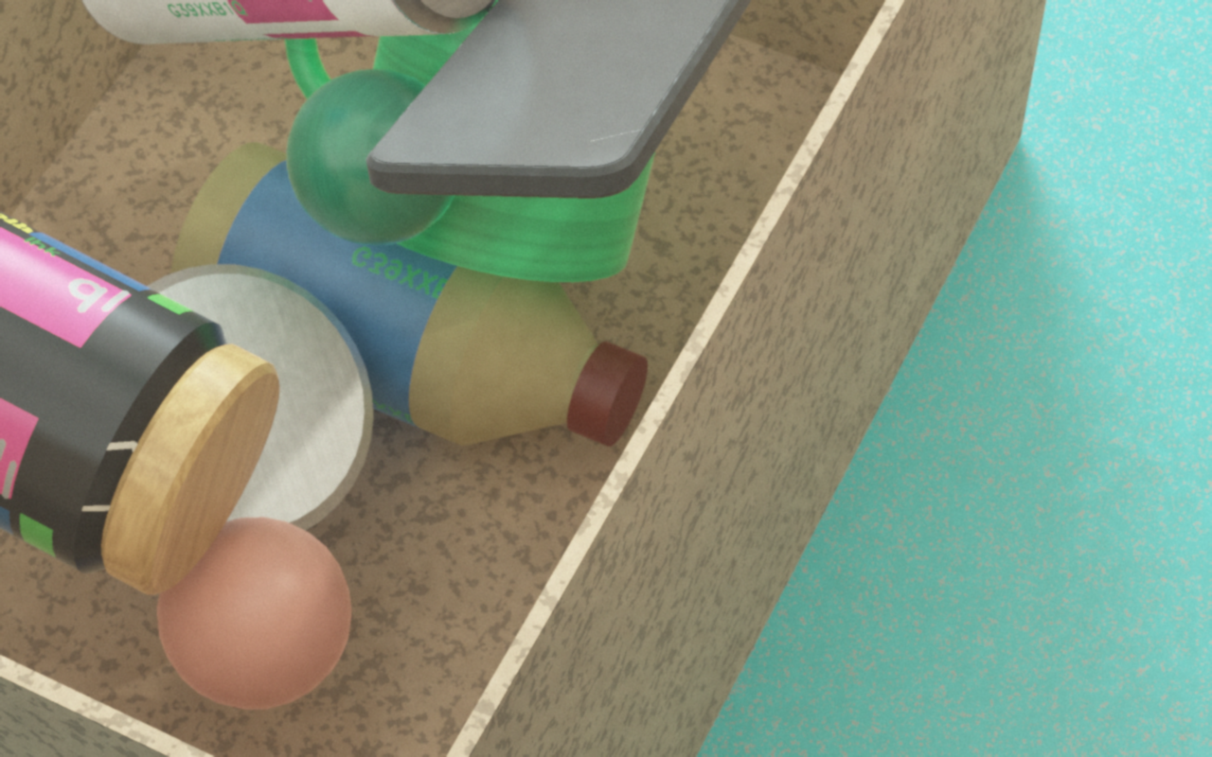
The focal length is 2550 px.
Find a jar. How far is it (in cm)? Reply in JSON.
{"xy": [118, 415], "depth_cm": 63.7}
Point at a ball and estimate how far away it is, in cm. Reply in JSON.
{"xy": [257, 615], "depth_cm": 68.6}
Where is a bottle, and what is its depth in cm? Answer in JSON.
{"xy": [421, 317], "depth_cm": 76.9}
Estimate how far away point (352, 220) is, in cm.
70.9
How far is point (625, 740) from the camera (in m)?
0.655
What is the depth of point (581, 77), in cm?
64.3
